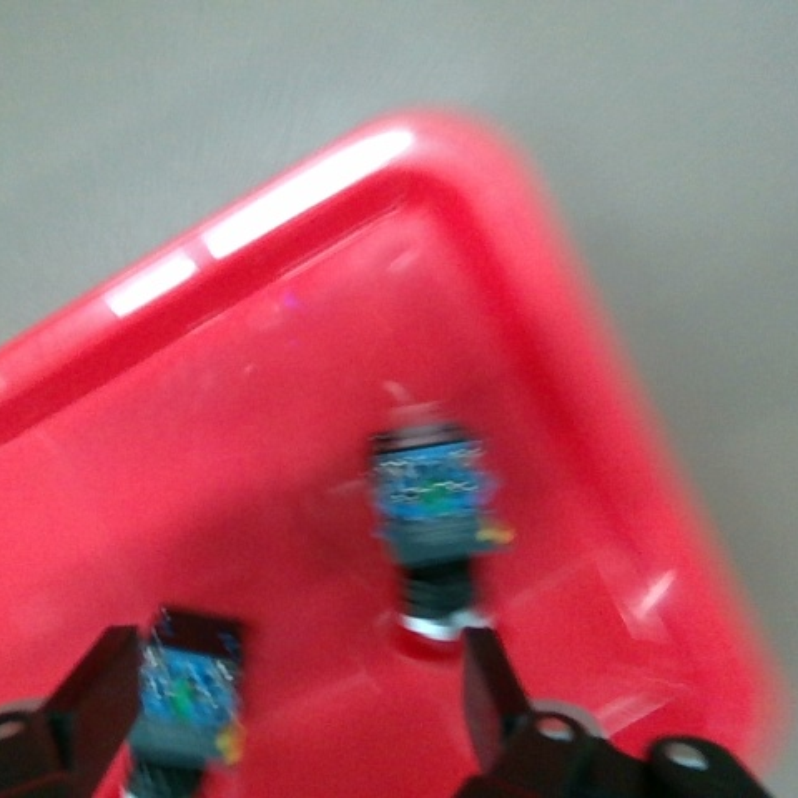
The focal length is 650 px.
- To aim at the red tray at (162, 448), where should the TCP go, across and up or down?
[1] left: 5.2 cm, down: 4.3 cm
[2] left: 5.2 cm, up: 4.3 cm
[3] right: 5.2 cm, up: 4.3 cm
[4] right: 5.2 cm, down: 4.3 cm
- [2] left: 5.2 cm, up: 4.3 cm
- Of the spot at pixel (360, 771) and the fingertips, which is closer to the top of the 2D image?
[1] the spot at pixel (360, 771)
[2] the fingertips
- [2] the fingertips
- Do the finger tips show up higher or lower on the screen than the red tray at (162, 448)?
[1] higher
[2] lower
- [2] lower
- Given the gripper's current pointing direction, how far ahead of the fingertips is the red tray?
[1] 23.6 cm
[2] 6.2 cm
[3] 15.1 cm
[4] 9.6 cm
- [2] 6.2 cm
